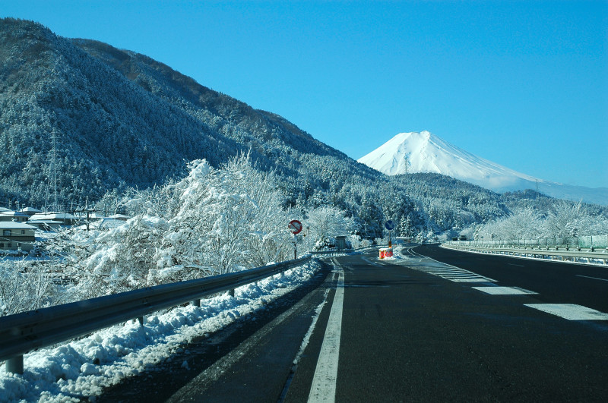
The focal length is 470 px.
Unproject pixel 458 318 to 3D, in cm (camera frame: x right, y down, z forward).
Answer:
(286, 216, 866)

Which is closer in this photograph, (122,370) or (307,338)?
(122,370)

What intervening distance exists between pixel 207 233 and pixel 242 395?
44.3 feet

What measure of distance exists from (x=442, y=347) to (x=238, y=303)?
19.7 feet

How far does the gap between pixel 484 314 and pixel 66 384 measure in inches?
288

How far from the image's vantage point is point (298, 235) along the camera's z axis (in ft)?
89.9

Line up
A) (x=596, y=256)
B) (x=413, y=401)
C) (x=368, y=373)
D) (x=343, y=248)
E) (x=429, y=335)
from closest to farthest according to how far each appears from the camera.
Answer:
(x=413, y=401) → (x=368, y=373) → (x=429, y=335) → (x=596, y=256) → (x=343, y=248)

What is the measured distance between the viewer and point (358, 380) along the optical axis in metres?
4.83

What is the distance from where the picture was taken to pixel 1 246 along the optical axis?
198ft

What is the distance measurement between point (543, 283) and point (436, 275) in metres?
5.55

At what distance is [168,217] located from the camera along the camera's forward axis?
56.5 ft

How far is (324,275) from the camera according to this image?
22.1 metres

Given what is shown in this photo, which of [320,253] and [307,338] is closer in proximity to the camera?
[307,338]

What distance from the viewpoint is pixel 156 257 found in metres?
15.5

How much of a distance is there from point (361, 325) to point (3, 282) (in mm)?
18778

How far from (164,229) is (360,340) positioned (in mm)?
10808

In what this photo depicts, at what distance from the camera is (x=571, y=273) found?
19.0m

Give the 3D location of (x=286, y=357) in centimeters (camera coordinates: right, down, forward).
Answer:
(-22, 197, 594)

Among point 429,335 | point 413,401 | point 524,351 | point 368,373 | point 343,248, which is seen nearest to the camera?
point 413,401

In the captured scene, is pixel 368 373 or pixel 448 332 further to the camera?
pixel 448 332

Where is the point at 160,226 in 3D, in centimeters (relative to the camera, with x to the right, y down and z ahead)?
(-483, 85, 1584)

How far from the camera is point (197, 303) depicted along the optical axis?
953 centimetres

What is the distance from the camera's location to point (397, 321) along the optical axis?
8492mm
